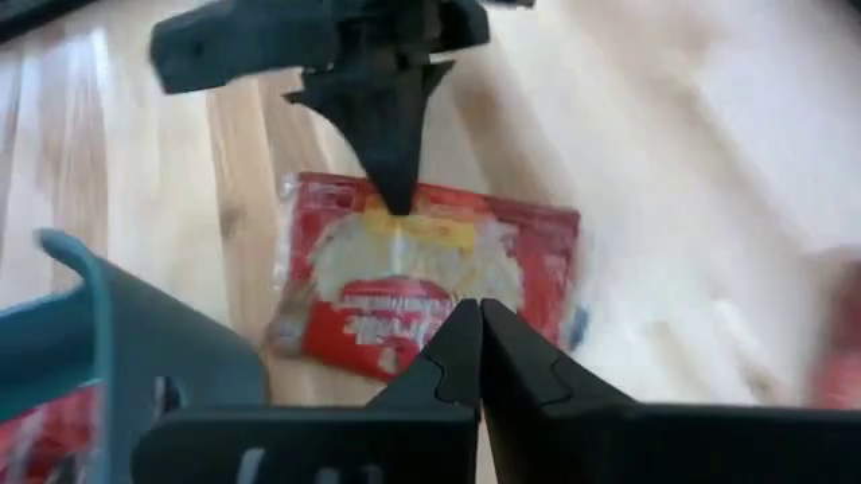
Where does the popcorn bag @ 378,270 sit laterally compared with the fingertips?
Left by 4.0 centimetres
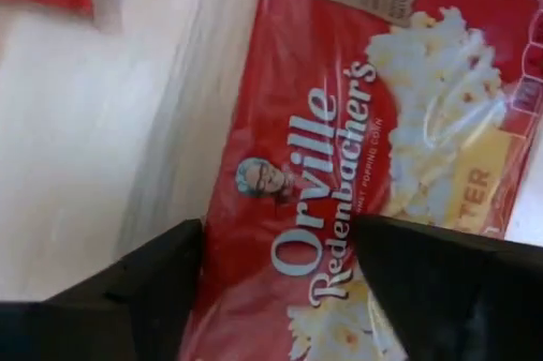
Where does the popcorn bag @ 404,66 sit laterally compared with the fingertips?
Right by 3.3 centimetres
